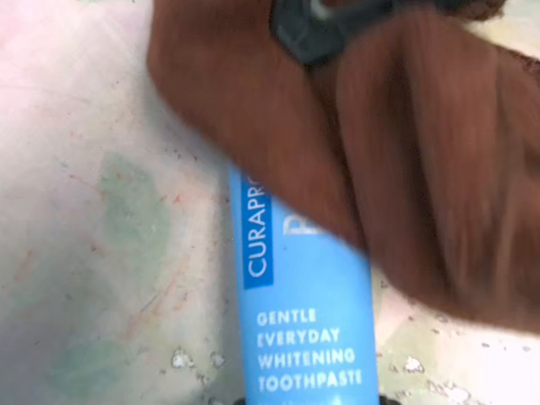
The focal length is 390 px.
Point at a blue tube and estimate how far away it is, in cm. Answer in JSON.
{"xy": [302, 278], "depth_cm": 8.2}
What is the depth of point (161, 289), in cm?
10.5
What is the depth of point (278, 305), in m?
0.08
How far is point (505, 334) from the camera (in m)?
0.10
